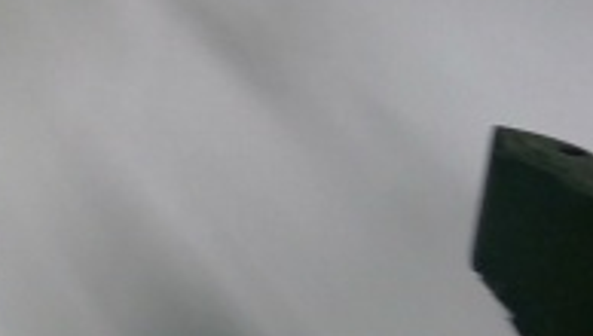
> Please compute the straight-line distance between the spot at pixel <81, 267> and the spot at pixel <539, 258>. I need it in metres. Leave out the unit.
0.099
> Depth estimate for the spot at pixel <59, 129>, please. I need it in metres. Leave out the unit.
0.163
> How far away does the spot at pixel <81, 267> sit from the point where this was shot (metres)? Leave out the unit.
0.148
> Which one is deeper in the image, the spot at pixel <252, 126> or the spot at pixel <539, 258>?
spot at pixel <252, 126>
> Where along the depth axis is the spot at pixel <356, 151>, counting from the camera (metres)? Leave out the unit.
0.168
